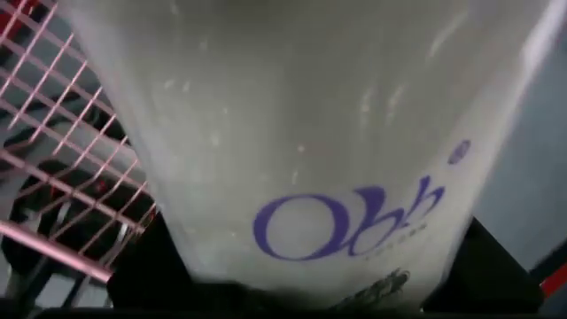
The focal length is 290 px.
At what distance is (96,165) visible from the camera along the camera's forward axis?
687 mm

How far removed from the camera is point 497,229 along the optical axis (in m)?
1.118

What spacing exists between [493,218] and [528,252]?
0.244 m

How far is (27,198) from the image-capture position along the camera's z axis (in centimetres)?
70.2

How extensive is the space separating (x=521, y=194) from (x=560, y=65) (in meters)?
0.463

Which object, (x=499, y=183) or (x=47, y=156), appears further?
(x=499, y=183)

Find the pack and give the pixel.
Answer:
(301, 132)

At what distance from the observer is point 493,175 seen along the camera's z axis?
1.050 metres

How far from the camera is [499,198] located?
3.533 ft

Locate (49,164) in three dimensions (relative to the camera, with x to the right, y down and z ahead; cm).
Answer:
(-52.7, 0.4, 65.9)

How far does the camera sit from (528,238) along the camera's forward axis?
1142 mm

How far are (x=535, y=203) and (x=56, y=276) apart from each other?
1.580 meters

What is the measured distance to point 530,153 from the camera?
103.1cm

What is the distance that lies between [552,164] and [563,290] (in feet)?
1.553

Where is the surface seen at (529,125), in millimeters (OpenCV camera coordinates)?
(862, -129, 994)

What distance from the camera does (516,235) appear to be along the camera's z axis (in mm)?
1132
